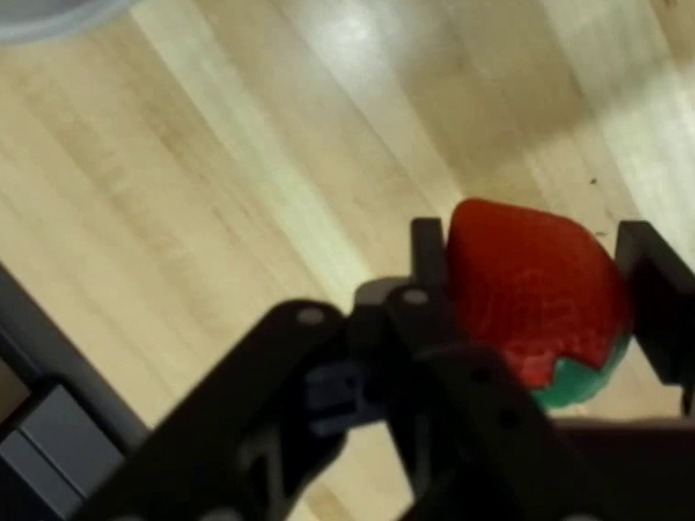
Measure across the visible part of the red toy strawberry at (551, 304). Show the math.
Actual size ≈ 5.1 cm
Edge pixels: (452, 212), (610, 359)
Size in pixels = √((610 − 452)² + (359 − 212)²) = 216 px
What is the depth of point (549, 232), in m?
0.159
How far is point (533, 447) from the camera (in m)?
0.080
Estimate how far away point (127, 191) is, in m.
0.287
